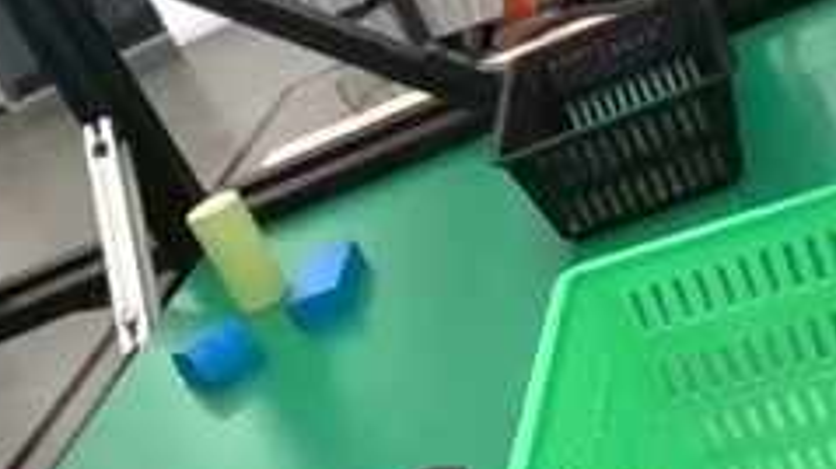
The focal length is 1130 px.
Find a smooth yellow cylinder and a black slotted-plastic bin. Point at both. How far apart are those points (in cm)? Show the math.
Smooth yellow cylinder: pixel (222, 222), depth ~ 57.1 cm
Black slotted-plastic bin: pixel (603, 78), depth ~ 58.9 cm
Offset in the image plane ~ 20.8 cm
Depth offset = 58.9 - 57.1 = 1.8 cm
Total distance = sqrt(offset in the image plane**2 + depth offset**2) = sqrt(20.8**2 + 1.8**2) = 20.9 cm
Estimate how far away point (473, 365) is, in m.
0.453
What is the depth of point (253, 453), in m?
0.470
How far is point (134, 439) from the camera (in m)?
0.529
